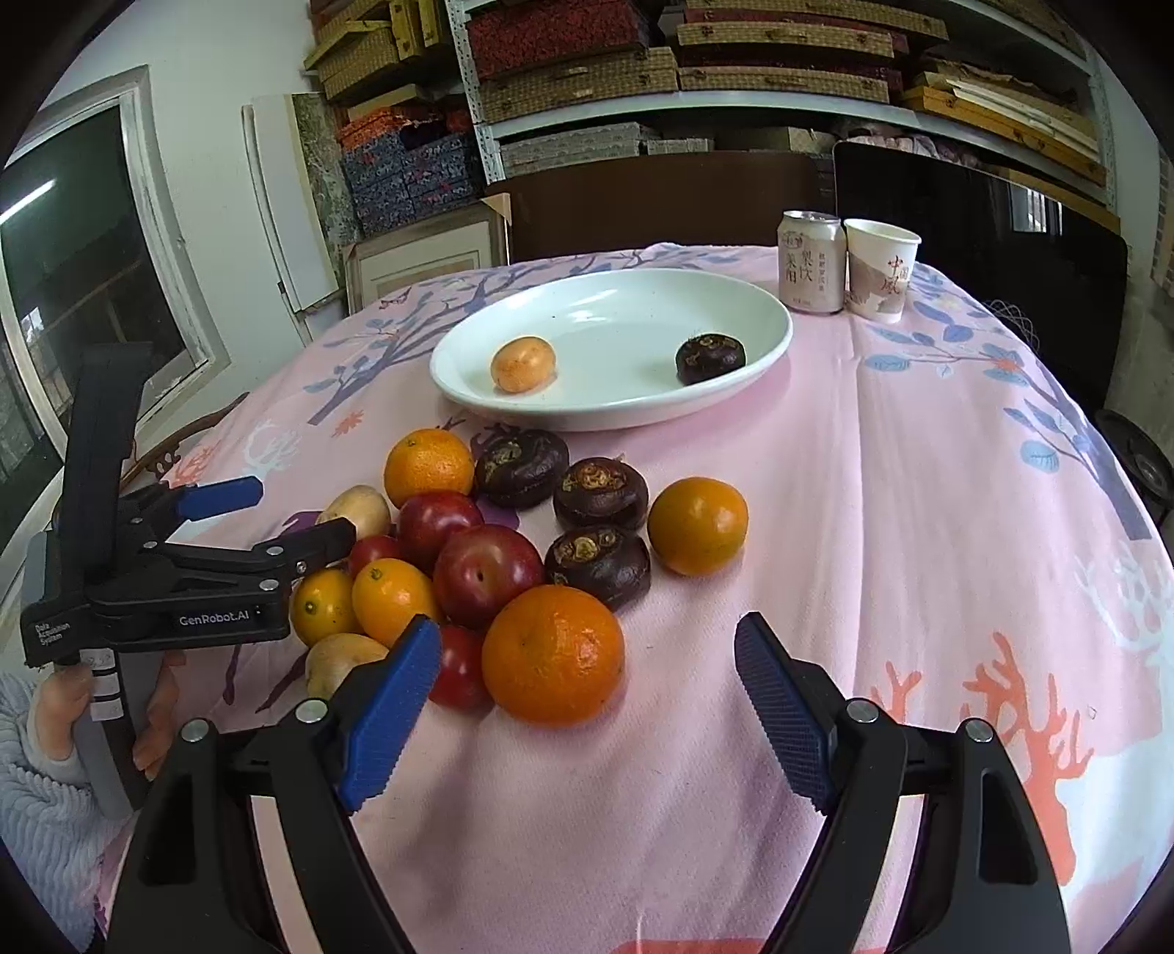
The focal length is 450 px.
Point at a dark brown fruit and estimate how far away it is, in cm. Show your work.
Pixel: (605, 561)
Opposite edges: (556, 540), (650, 583)
Apparent span = √((650 - 556)² + (583 - 540)²) = 103 px
Physical span ≈ 4.0 cm
Depth = focal length × physical span / apparent span = 450 × 4.0 / 103 = 17.5 cm
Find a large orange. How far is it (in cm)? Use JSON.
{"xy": [552, 654], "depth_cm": 12.2}
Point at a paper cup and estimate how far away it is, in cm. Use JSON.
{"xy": [882, 253], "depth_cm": 27.4}
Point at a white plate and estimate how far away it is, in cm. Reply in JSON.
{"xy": [613, 329], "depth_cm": 35.7}
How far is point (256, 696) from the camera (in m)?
0.156
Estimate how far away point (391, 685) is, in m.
0.082
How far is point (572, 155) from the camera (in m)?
0.970
